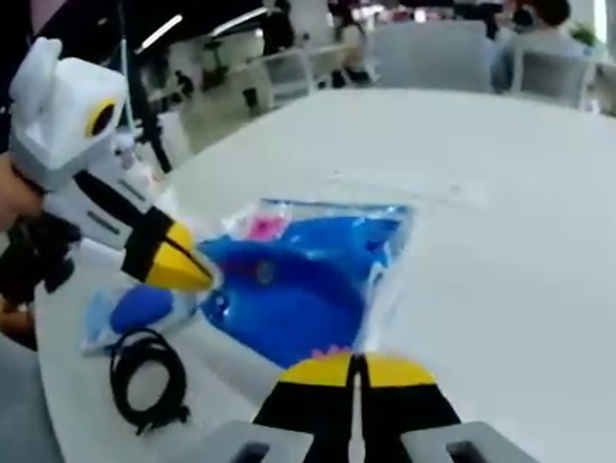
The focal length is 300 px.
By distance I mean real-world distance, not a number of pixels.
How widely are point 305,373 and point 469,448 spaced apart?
2.25 inches

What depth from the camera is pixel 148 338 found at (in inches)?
11.31

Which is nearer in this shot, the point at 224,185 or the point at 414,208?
the point at 414,208

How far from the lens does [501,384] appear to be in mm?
169

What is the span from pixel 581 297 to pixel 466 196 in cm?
20.7

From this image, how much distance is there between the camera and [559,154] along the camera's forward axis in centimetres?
37.7

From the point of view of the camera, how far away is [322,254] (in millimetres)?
155

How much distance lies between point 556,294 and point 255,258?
0.267 m

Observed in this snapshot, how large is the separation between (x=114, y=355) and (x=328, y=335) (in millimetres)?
287

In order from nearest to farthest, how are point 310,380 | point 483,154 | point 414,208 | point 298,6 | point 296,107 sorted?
point 310,380 < point 414,208 < point 483,154 < point 296,107 < point 298,6

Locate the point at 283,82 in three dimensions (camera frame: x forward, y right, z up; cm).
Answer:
(253.1, -26.6, 137.7)

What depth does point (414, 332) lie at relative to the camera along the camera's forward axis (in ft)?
0.764

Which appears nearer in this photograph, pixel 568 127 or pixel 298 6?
pixel 568 127

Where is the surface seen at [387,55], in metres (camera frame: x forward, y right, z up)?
(1.053, 0.308, 0.733)

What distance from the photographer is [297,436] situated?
5.7 cm

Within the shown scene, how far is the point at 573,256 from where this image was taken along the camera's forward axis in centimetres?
22.6

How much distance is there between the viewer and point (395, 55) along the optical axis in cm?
103.4

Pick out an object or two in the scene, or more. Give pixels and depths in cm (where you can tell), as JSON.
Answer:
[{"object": "coiled black cable", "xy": [149, 382]}, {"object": "pack", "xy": [297, 273], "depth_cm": 16.4}]
